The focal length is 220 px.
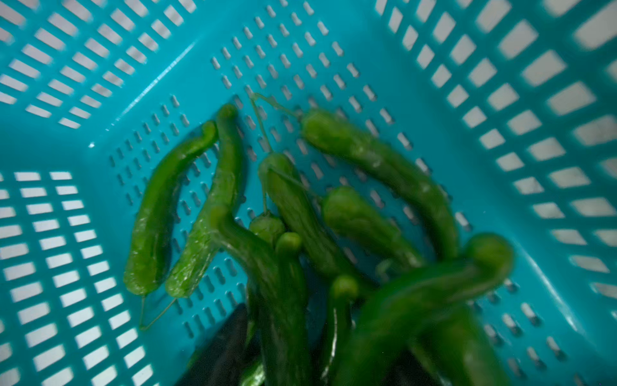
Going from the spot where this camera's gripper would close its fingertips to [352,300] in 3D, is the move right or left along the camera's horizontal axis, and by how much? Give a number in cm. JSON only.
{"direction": "right", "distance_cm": 1.9}

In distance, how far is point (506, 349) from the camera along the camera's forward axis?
96 millimetres

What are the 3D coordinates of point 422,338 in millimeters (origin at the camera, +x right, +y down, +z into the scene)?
(43, 50, 79)

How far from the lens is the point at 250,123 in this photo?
0.128 meters

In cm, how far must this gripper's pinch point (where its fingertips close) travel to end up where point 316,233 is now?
3.3

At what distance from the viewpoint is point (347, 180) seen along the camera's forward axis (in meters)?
0.113

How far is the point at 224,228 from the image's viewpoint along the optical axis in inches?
3.84

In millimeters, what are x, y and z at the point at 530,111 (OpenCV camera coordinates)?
(77, -26, 74)

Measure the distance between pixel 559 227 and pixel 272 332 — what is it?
0.118 meters

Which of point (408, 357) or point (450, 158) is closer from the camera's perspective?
point (408, 357)

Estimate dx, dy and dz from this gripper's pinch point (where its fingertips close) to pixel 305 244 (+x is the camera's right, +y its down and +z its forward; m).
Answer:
(-0.001, -0.027, 0.007)

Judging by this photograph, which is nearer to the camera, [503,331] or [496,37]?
[496,37]

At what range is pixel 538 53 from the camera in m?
0.065

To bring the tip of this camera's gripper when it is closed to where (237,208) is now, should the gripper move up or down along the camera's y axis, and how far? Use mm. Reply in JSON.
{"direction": "up", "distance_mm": 41}

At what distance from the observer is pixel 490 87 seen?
0.081 meters

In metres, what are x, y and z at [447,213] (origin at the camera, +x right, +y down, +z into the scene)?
(0.063, 0.009, 0.096)

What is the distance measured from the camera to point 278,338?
0.268 ft

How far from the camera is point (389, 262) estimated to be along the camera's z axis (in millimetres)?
96

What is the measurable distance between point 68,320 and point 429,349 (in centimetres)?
16.5

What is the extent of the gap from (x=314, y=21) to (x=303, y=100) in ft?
0.138

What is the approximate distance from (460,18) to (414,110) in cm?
3.6

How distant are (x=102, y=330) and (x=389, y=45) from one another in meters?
0.203

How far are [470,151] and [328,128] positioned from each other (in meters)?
0.066

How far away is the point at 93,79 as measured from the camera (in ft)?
0.423

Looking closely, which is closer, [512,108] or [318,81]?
[512,108]
